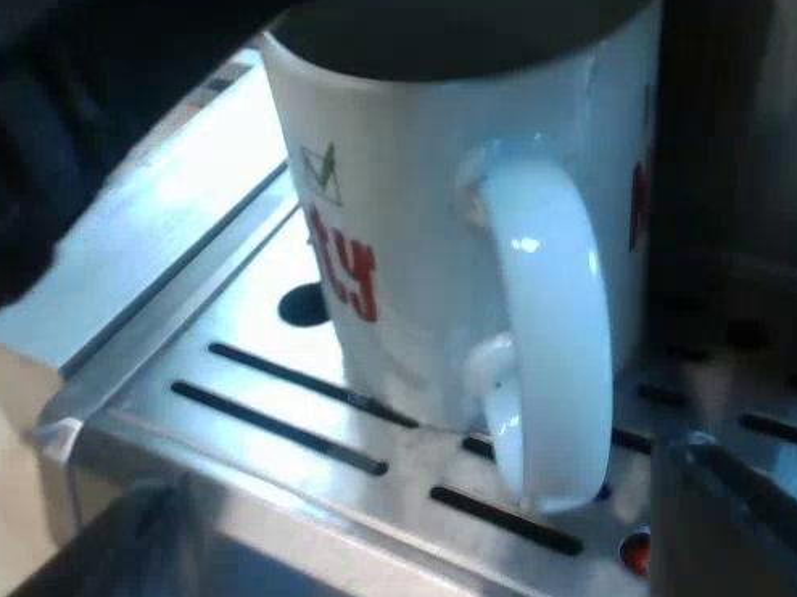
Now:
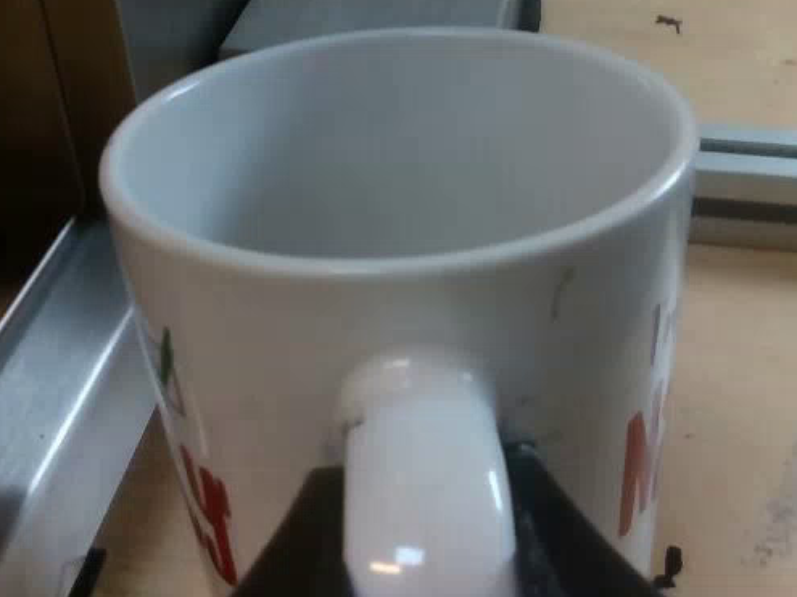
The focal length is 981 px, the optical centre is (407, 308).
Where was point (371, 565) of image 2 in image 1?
moved
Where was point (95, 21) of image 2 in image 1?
out of view
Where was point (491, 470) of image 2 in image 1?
moved
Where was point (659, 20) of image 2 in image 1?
out of view
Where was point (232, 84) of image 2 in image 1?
out of view
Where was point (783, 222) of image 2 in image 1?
out of view
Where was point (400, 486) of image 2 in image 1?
moved
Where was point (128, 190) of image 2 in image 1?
moved
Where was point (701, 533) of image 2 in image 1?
out of view
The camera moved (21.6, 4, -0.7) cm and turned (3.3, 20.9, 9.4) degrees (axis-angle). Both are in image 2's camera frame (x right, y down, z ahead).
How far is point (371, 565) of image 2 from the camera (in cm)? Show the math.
Match in image 1: it moved, so can't triangulate
Estimated depth ≈ 9.0 cm
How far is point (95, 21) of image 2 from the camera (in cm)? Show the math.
Match in image 1: out of view, so can't triangulate
Estimated depth ≈ 22.8 cm
